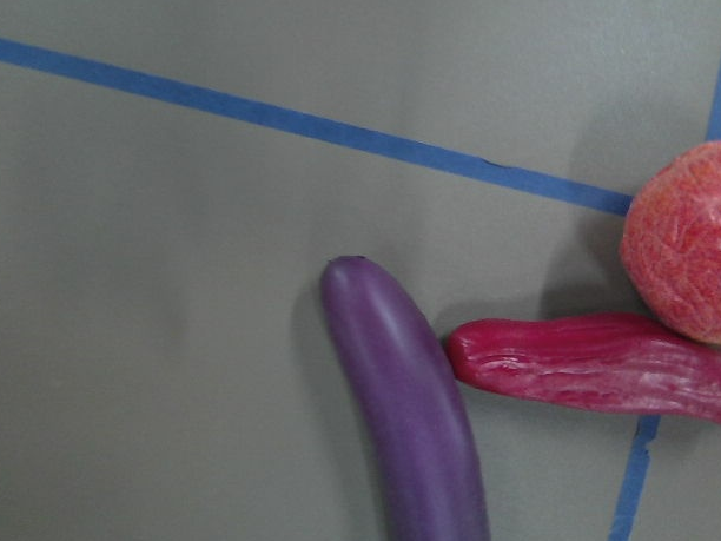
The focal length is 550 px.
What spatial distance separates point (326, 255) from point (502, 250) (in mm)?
79

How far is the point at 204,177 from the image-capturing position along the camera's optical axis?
0.244 metres

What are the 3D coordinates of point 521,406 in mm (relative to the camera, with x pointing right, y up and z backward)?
(73, -61, -248)

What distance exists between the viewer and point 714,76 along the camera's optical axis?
249 millimetres

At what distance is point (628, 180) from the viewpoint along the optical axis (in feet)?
0.811

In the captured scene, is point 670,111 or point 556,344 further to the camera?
point 670,111

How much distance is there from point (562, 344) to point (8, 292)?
0.788 ft

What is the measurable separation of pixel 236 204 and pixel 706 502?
0.834 ft

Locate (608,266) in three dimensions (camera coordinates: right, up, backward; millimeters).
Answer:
(112, 2, -247)

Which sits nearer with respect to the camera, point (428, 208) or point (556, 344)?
point (556, 344)

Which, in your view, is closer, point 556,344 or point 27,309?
point 556,344

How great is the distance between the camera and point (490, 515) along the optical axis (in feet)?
0.814

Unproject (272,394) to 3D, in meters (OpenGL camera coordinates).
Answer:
(-0.039, -0.056, -0.245)

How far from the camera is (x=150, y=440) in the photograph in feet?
0.801

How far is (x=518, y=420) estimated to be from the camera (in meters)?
0.248

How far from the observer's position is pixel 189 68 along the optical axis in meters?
0.244

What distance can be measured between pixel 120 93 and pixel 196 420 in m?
0.149

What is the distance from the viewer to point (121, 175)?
243 millimetres

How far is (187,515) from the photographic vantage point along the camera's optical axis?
24.5 cm

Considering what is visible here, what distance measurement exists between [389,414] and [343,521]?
0.072 m

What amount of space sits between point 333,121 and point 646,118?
14.2cm
